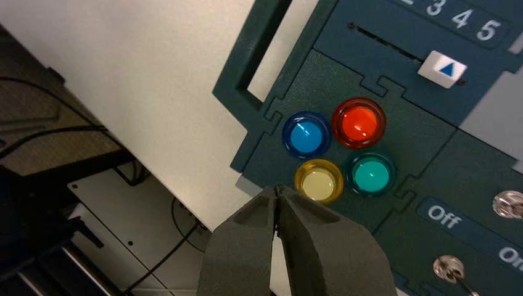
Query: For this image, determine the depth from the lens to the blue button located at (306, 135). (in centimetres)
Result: 16.9 cm
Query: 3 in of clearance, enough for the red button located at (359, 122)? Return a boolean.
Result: true
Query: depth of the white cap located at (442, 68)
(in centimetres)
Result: 13.6 cm
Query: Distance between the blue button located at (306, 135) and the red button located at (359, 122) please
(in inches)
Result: 1.3 in
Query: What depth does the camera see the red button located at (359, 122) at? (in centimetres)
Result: 15.9 cm
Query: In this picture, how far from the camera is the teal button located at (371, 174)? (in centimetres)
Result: 16.2 cm
